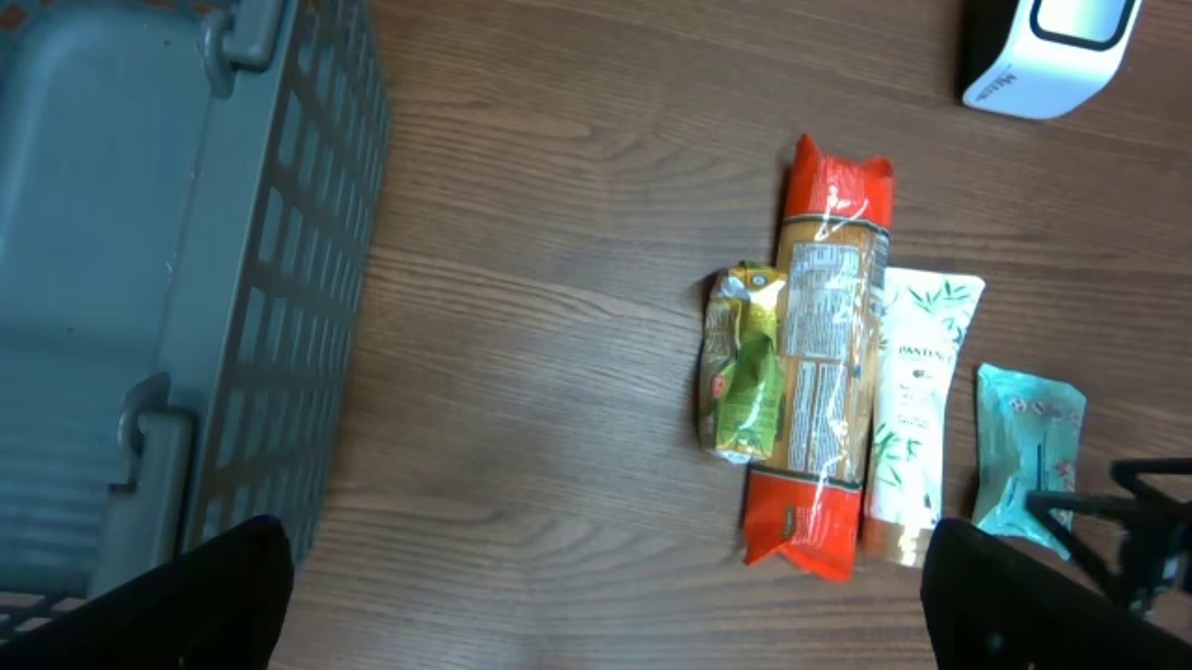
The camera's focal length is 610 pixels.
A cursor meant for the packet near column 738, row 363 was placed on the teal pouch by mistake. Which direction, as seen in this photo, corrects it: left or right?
Left

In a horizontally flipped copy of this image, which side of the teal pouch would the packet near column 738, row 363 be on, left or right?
Right

